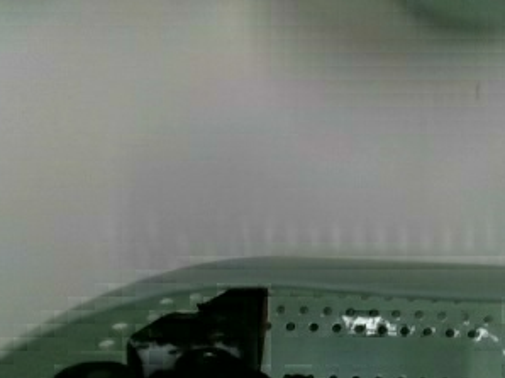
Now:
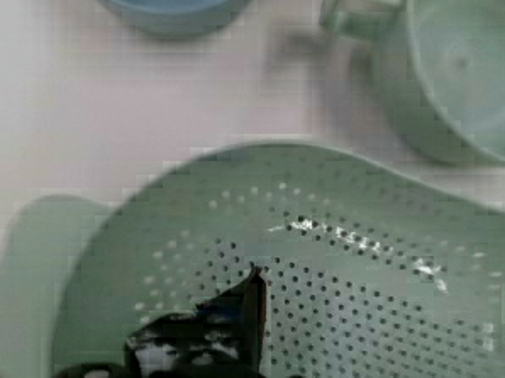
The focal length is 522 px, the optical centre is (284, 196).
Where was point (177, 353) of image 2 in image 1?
on the gripper
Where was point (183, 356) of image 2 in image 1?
on the gripper
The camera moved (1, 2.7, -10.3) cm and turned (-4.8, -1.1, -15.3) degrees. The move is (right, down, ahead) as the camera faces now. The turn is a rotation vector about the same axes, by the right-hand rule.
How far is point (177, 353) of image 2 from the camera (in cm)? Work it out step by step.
In image 1: it moves with the camera, so can't triangulate
Estimated depth ≈ 10.3 cm
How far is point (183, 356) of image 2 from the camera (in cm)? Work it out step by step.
In image 1: it moves with the camera, so can't triangulate
Estimated depth ≈ 10.2 cm
